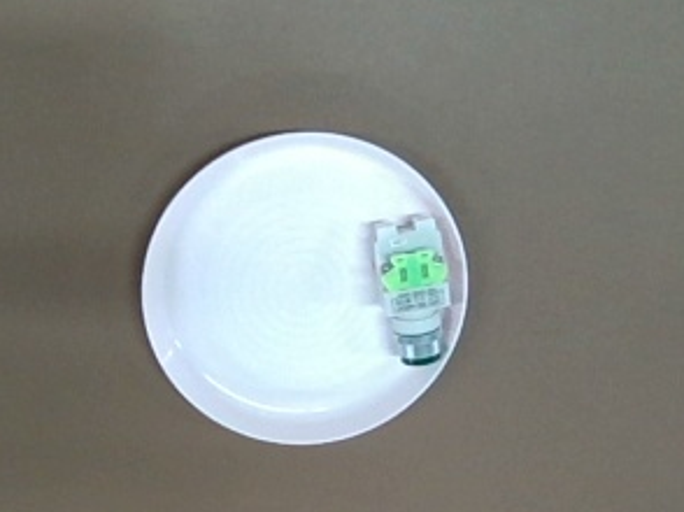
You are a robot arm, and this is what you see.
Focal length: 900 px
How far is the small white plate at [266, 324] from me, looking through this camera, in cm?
approx. 52.8cm

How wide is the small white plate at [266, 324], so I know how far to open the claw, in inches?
approx. 7.2in

